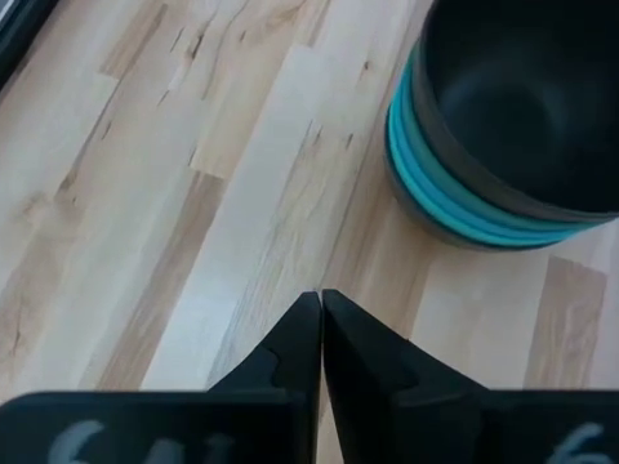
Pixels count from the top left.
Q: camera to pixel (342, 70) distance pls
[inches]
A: 15.1 inches.
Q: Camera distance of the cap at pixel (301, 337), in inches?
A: I can't tell, because I don't see any cap.
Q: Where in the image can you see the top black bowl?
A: (546, 90)
